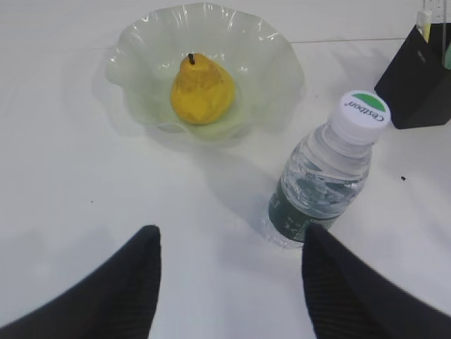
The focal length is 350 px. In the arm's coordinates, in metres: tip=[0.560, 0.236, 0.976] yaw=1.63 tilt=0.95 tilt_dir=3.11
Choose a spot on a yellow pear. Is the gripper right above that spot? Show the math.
Yellow pear: pixel (203, 90)
Going straight down, the gripper lands at: (197, 333)
Error right in the image ≈ -0.009 m
Error up in the image ≈ 0.219 m
Image right, in the arm's axes = (cos(yaw), sin(yaw)) = (cos(1.63), sin(1.63)) = (-0.059, 0.998)
Image up, in the arm's axes = (-sin(yaw), cos(yaw)) = (-0.998, -0.059)
Move = error right × image right + error up × image up = -0.009 × (-0.059, 0.998) + 0.219 × (-0.998, -0.059) = (-0.218, -0.022) m
Goal = tip + move = (0.560, 0.236) + (-0.218, -0.022) = (0.342, 0.214) m
Length of the move = √((-0.218)² + (-0.022)²) = 0.219 m
Lined up (within 0.02 m)? 0.219 ≥ 0.02, so no
